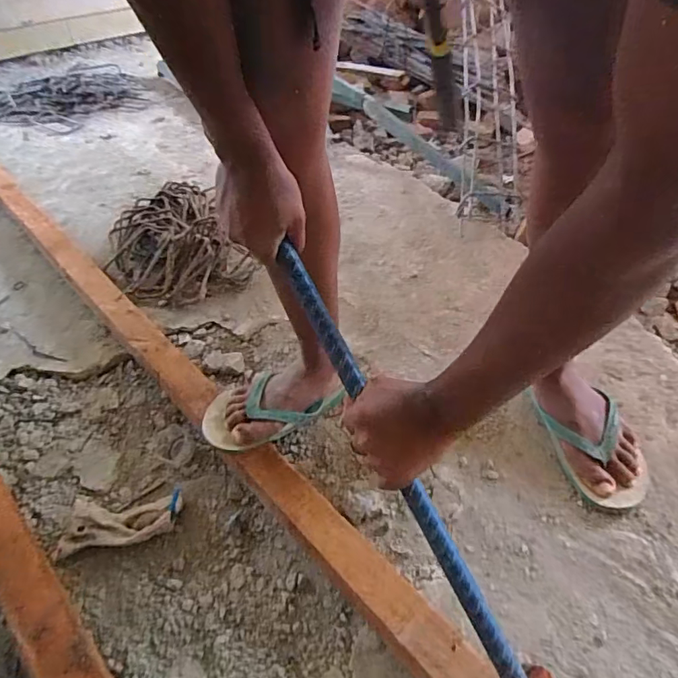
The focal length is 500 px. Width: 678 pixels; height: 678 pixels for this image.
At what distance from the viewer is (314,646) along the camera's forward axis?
2.009 feet

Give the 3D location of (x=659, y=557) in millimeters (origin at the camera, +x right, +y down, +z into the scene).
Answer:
(399, 271, 635)

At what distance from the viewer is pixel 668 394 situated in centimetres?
80.8

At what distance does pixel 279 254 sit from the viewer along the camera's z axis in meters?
0.518

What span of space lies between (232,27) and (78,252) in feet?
2.829

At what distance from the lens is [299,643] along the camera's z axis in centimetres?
61.6

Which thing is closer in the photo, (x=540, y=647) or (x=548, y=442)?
(x=540, y=647)

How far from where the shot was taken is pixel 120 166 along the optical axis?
144.2 centimetres

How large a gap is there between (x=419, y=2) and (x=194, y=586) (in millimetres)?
2116

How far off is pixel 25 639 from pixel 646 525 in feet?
2.446

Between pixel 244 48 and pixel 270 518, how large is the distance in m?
0.598

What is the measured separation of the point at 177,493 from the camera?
745 millimetres

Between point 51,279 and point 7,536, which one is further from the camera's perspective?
point 51,279

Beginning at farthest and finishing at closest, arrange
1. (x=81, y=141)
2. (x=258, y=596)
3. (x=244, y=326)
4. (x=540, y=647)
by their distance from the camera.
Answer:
(x=81, y=141)
(x=244, y=326)
(x=258, y=596)
(x=540, y=647)

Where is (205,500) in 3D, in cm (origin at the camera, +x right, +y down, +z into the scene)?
(-20.0, 24.0, 76.0)

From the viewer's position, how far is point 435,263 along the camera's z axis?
3.523 feet

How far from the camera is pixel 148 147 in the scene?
1545 millimetres

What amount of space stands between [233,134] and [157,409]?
0.570m

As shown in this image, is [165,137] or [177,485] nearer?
[177,485]

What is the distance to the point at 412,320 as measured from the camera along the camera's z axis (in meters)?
0.950

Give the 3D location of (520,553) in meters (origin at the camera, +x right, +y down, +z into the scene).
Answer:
(0.233, 0.274, 0.656)

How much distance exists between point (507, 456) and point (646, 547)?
19.5 centimetres

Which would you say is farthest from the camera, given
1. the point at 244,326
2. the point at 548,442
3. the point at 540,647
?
the point at 244,326
